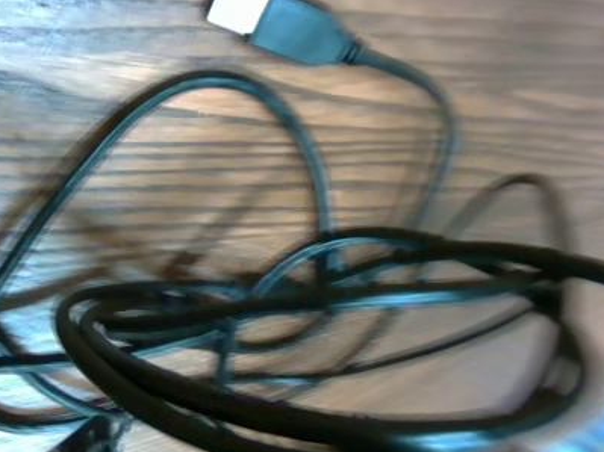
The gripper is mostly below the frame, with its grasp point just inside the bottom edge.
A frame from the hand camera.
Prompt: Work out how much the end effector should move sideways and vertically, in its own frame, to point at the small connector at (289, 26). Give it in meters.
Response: right 0.015 meters, up 0.073 meters

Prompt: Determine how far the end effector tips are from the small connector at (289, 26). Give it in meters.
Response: around 0.108 meters

